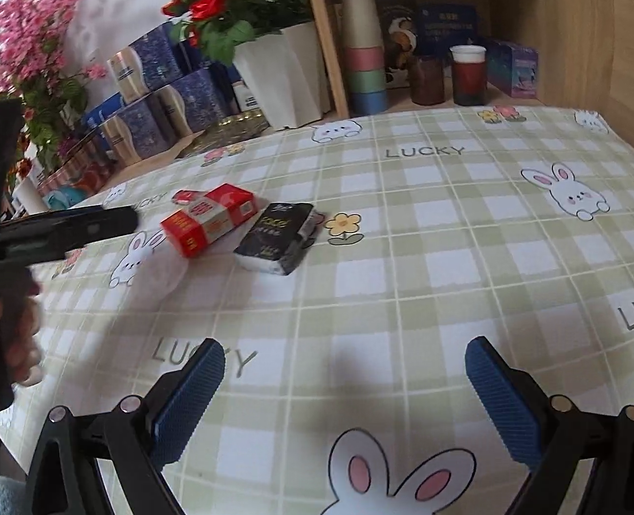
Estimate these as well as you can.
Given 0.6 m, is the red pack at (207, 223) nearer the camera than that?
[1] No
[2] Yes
[2] Yes
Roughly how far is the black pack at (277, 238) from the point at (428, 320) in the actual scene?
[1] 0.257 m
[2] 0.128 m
[2] 0.128 m
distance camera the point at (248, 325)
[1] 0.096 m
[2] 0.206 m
[2] 0.206 m
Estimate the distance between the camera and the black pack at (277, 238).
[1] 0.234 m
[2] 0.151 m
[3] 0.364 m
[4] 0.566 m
[1] 0.234 m
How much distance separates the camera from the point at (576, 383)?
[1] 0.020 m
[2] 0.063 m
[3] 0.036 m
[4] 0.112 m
[4] 0.112 m
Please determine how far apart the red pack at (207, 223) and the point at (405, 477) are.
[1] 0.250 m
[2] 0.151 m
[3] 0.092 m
[1] 0.250 m
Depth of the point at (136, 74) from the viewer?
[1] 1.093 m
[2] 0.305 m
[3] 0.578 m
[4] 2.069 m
[3] 0.578 m
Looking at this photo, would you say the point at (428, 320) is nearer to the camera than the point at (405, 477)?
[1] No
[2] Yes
[1] No
